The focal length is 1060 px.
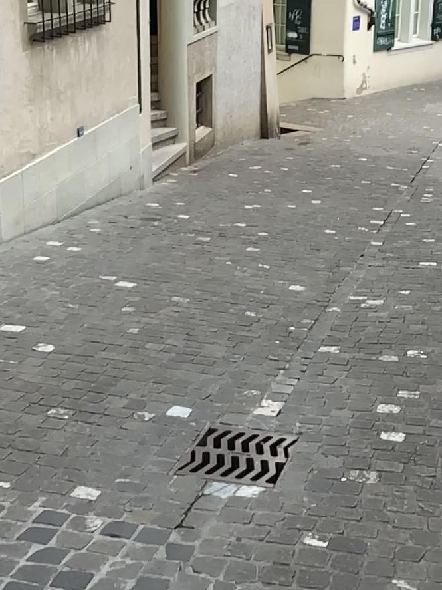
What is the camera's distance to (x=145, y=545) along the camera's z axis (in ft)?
10.6

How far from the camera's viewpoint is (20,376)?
4617mm

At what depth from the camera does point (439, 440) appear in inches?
161

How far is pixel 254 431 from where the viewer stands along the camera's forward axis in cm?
417

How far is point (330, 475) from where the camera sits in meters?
3.77

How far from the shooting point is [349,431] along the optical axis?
164 inches

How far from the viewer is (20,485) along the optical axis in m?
3.60
